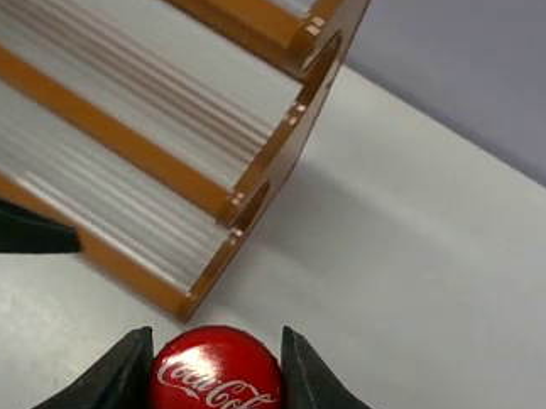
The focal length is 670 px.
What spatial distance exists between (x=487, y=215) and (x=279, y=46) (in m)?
0.393

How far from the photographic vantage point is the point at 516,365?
60.2 cm

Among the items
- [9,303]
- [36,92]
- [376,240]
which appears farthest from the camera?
[376,240]

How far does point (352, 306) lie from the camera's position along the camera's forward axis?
23.51 inches

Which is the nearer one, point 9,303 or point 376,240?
point 9,303

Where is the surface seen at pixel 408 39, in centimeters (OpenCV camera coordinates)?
(12.6, -15.3, 64.2)

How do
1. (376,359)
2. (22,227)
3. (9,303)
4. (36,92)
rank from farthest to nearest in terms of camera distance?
1. (376,359)
2. (9,303)
3. (36,92)
4. (22,227)

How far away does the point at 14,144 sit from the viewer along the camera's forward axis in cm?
60.1

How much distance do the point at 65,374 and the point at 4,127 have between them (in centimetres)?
23.7

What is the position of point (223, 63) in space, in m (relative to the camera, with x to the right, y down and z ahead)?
(-0.048, -0.136, 0.658)

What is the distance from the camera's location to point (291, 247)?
24.01 inches

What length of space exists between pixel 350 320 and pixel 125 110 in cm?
28.7

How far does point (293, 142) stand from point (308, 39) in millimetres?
168

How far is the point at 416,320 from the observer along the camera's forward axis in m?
0.603

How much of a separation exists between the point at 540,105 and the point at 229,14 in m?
0.384

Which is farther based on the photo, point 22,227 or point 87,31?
point 87,31

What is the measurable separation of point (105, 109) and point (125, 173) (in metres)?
0.069

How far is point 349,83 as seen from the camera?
2.267ft

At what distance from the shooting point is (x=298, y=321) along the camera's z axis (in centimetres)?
58.3

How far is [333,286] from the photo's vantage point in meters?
0.602

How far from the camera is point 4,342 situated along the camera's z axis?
0.532 m

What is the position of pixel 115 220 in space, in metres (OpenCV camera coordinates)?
(-0.141, 0.015, 0.588)

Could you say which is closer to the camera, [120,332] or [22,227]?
[22,227]
